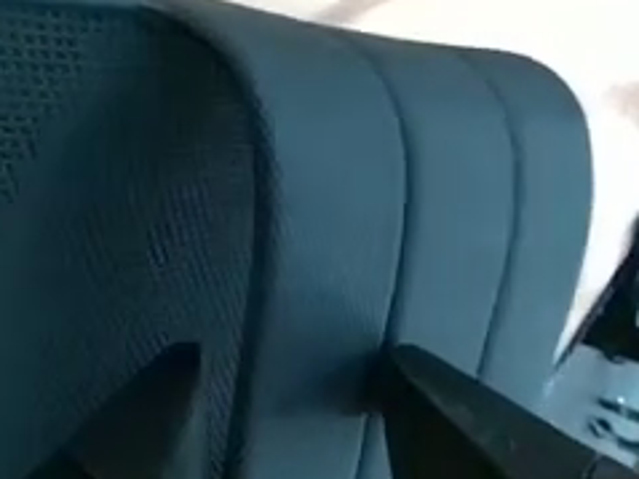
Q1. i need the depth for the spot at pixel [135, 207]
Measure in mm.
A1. 109

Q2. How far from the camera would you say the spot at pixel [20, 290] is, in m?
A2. 0.102

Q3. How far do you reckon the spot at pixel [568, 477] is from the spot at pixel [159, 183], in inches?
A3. 2.4

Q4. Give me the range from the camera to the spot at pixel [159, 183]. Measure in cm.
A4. 11.0

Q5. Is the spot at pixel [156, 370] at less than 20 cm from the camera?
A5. Yep.

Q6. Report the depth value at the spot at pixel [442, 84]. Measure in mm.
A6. 129

